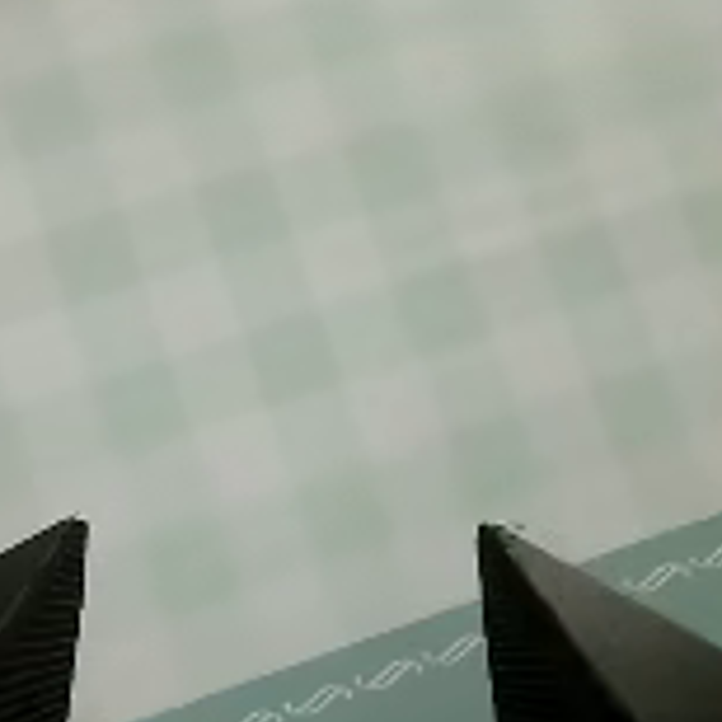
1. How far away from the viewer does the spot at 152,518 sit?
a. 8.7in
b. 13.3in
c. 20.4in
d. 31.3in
c.
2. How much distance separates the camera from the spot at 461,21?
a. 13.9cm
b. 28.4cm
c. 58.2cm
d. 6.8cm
c.
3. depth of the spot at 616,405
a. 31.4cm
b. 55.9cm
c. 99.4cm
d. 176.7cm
b.
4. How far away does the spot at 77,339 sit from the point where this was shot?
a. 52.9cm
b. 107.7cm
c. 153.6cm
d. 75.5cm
a.
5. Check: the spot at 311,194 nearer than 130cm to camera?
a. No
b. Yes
b.
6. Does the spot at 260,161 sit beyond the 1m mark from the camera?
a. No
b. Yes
a.
